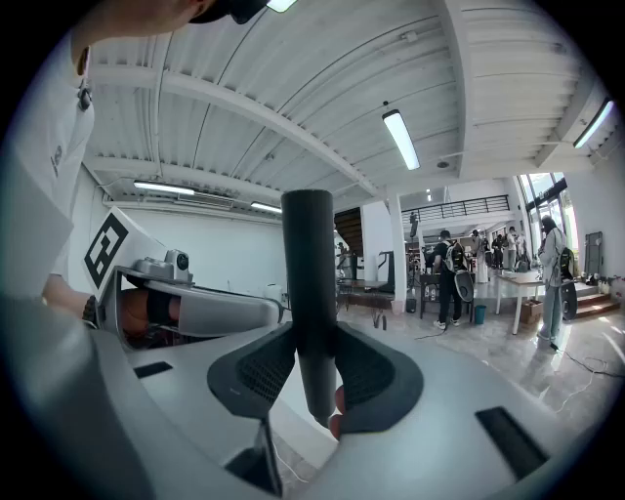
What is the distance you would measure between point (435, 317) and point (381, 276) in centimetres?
158.6

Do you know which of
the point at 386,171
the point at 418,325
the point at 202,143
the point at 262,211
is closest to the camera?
the point at 202,143

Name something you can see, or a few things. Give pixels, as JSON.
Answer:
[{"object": "upright black handle", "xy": [311, 283]}]

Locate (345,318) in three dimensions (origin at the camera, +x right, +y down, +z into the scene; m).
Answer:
(0.570, 1.316, 2.682)

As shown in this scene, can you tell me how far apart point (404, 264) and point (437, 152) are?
2.15m

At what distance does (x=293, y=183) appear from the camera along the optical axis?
2876 millimetres

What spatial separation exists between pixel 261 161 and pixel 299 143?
2.845 feet

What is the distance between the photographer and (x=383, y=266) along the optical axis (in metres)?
3.48

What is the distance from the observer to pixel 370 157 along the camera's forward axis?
2.07 metres

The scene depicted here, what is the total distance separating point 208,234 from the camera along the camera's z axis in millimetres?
3228

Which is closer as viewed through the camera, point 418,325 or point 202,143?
point 202,143

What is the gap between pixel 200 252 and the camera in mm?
3057

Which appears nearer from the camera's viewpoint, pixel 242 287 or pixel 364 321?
pixel 364 321

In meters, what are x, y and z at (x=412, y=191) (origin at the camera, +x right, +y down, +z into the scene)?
(2.005, -1.227, 2.618)

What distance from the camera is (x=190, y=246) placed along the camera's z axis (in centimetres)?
288.7

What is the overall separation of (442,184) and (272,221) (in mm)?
4374

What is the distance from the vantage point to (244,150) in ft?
5.83

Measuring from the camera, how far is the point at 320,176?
2.66 meters
